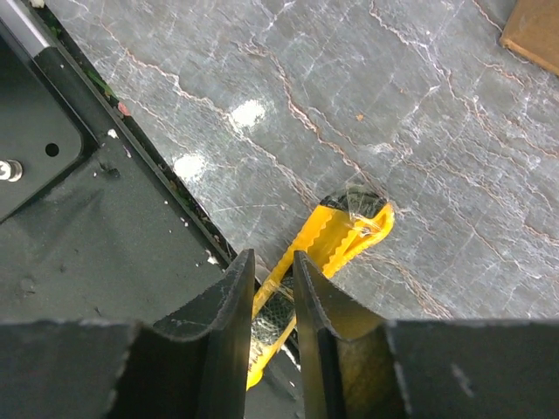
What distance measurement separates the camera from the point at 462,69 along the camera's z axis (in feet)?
0.52

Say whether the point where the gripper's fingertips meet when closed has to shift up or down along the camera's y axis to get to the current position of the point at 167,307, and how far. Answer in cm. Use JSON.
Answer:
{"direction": "down", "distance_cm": 2.6}

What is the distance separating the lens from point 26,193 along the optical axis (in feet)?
0.50

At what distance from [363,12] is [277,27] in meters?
0.04

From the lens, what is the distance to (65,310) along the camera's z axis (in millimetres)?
162

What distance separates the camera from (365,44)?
0.514 ft

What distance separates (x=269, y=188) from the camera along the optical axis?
0.16m

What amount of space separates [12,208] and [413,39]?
0.20 metres

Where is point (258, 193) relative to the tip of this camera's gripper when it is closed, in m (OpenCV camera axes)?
(-0.007, -0.029, 0.013)

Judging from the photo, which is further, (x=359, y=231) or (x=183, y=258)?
(x=183, y=258)

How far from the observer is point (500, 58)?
0.16 m

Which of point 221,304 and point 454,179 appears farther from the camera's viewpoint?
point 454,179

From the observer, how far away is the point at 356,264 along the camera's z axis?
0.17m

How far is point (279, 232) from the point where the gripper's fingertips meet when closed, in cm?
1.8

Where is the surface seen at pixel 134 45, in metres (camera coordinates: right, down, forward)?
(-0.067, -0.077, 0.157)

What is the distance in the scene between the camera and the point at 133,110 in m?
0.16

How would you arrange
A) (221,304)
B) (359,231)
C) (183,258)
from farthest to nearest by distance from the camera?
1. (183,258)
2. (359,231)
3. (221,304)

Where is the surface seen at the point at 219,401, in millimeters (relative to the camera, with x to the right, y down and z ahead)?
(-11, 35, 62)

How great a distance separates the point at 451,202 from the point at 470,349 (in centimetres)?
14.5

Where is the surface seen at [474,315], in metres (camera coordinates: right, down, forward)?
(0.097, 0.052, 0.166)

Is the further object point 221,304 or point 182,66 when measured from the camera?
point 182,66

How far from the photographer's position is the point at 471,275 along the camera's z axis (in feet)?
0.54

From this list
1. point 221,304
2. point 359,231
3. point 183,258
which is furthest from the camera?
point 183,258

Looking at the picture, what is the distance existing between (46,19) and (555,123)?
9.62 inches

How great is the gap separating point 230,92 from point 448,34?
0.343 feet

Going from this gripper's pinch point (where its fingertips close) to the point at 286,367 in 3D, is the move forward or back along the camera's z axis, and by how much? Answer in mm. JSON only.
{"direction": "forward", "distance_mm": 19}

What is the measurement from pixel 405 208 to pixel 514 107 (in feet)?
0.23
